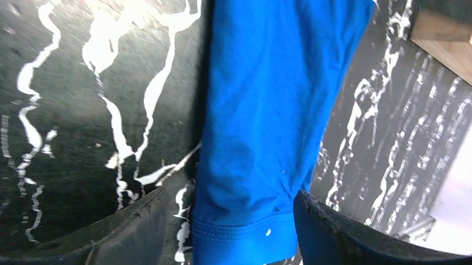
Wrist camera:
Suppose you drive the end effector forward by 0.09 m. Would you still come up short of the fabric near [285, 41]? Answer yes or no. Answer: No.
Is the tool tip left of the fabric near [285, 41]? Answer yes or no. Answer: Yes.
